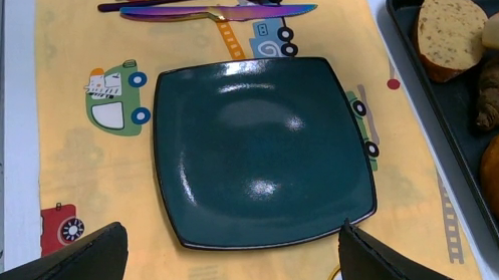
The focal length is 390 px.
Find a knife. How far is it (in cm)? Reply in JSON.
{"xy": [156, 13], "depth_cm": 42.4}
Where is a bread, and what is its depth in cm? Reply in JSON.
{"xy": [451, 22], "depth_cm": 42.3}
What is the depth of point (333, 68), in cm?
41.5
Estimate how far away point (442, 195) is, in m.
0.369
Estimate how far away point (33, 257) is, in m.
0.316
